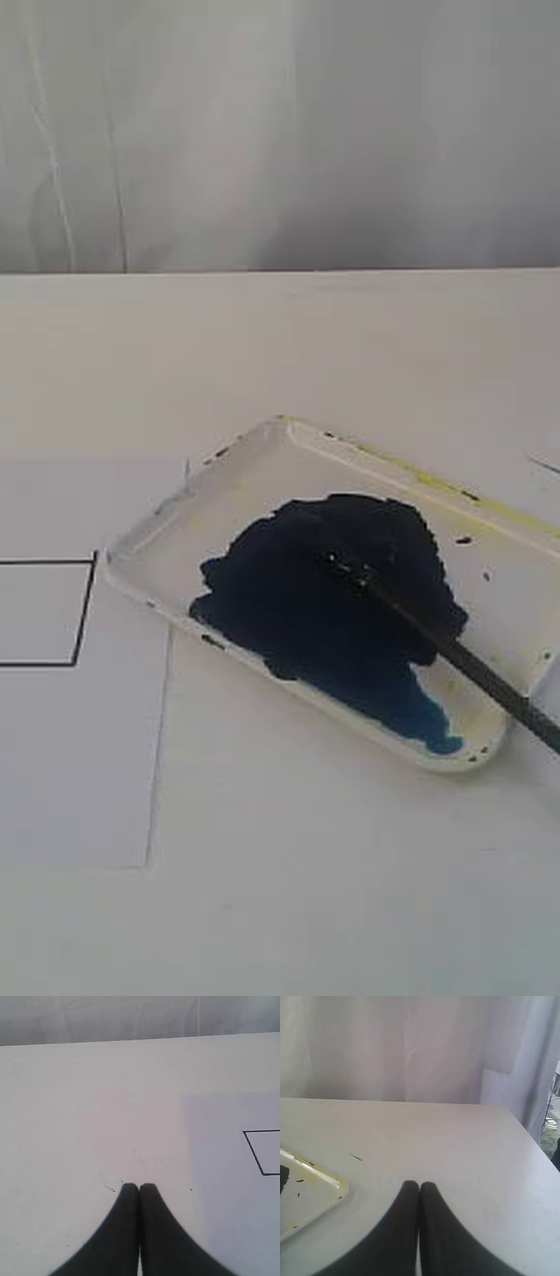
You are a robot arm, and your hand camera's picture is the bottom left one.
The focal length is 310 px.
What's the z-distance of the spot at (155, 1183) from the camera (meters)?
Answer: 0.334 m
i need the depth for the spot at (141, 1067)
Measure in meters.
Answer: 0.584 m
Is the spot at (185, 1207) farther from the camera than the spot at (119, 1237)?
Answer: yes
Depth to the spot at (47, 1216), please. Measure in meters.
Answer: 0.305 m
